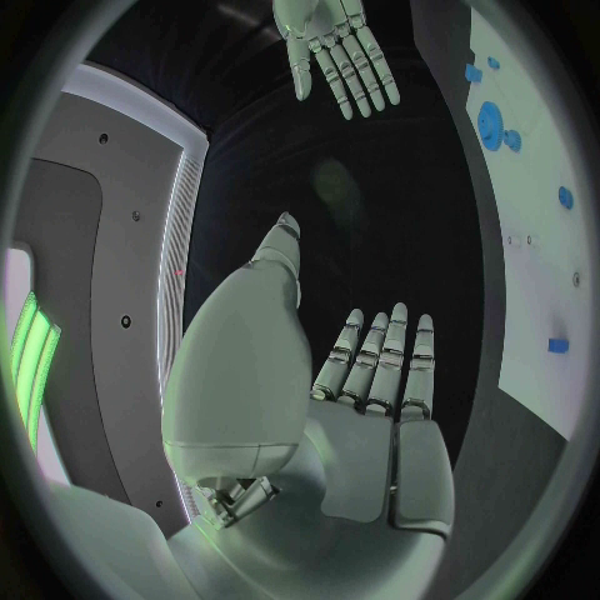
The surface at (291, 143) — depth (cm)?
about 68.9 centimeters

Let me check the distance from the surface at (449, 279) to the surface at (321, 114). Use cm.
about 78.5 centimeters

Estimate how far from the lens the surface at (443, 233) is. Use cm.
about 42.7 centimeters

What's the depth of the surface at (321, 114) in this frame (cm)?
about 62.6 centimeters

